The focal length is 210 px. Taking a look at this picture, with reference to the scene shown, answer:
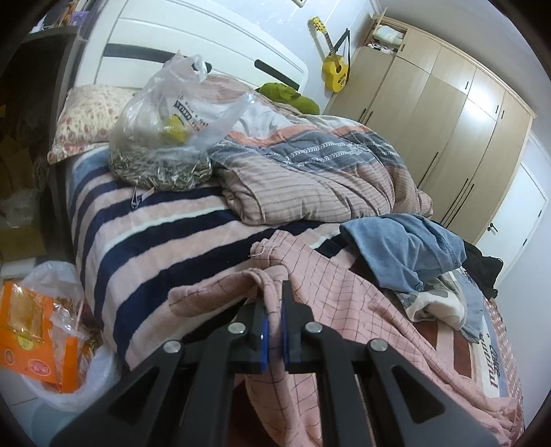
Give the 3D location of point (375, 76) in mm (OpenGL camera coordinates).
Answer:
(1058, 1622, -1560)

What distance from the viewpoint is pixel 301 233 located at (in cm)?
36.9

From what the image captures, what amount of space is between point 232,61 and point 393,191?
3.193ft

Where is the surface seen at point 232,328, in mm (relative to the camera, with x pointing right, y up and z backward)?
(-16, -39, -78)

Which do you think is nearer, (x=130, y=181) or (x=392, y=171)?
(x=130, y=181)

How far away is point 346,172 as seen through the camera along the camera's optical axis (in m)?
0.587

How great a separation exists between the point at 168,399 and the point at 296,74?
5.462ft

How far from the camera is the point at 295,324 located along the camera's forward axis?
8.4cm

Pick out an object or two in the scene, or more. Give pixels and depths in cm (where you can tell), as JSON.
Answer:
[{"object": "pink checked pants", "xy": [331, 292]}, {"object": "bed", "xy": [155, 234], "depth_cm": 23.0}, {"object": "rumpled quilt", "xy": [310, 172]}]

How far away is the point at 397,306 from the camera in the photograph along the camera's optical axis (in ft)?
0.939

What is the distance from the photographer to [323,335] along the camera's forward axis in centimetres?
7.3

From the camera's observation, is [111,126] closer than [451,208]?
Yes

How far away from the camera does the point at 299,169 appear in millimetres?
521

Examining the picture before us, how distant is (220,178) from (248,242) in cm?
15.9

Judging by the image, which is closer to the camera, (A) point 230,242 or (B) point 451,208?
(A) point 230,242

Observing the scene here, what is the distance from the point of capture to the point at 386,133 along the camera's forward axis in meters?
1.705

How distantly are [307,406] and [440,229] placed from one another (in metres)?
0.381

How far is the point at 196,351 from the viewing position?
68 mm
